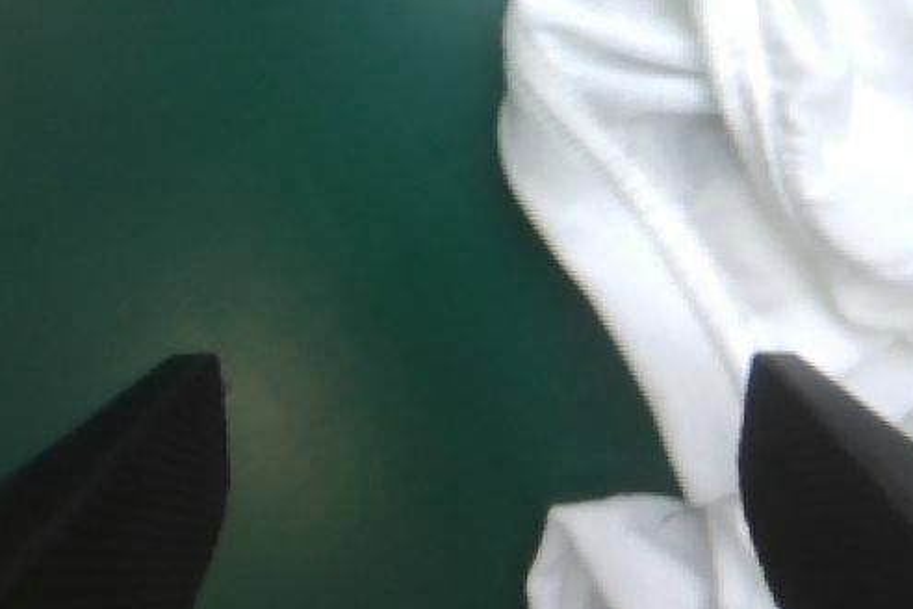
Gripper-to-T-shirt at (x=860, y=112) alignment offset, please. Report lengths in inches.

Right 3.1 inches / up 0.6 inches

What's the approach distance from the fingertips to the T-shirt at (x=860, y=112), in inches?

Approximately 3.3 inches

